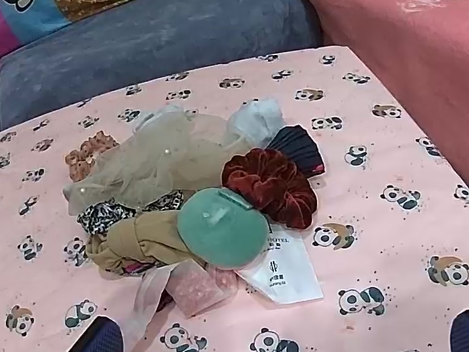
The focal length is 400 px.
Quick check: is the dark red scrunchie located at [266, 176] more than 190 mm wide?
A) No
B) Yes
A

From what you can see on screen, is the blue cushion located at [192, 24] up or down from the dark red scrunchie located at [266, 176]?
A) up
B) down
A

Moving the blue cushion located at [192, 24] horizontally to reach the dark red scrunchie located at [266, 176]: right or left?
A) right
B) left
A

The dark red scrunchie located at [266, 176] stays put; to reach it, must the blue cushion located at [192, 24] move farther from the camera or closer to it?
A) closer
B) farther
A

